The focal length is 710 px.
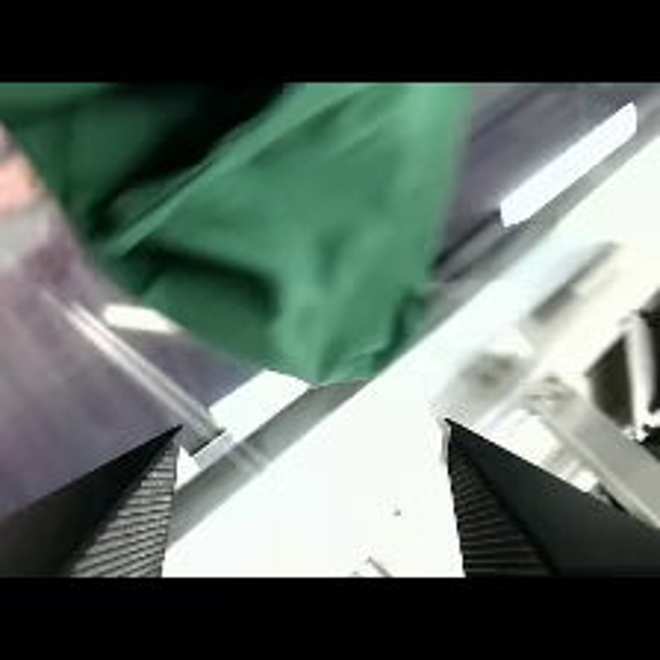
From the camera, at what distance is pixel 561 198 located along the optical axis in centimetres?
50.6

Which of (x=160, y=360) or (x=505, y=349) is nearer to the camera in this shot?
(x=160, y=360)

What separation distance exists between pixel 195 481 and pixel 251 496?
0.104 ft

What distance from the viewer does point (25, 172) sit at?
284 millimetres

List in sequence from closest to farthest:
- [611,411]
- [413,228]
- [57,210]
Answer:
[57,210]
[413,228]
[611,411]

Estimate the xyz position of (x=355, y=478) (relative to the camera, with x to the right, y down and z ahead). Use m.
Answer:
(0.029, 0.086, 0.441)

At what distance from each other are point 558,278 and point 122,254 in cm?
32.7

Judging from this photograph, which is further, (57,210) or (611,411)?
(611,411)

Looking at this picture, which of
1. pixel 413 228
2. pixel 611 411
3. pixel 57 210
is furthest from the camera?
pixel 611 411

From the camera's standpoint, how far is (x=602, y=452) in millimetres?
449

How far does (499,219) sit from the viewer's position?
0.475 metres

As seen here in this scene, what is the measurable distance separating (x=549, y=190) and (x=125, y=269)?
31.8 centimetres

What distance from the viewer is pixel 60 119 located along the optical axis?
0.919 ft

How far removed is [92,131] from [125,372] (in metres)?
0.114

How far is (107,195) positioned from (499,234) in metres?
0.279

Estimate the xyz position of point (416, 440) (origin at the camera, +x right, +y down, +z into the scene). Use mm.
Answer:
(73, 66, 473)

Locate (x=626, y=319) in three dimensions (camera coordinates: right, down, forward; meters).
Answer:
(0.249, -0.017, 0.553)

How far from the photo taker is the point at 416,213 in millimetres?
411

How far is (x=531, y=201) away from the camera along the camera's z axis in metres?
0.490

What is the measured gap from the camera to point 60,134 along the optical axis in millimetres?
282

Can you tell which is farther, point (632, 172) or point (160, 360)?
point (632, 172)

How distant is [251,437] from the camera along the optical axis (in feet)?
1.312

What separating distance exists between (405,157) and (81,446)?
0.741ft
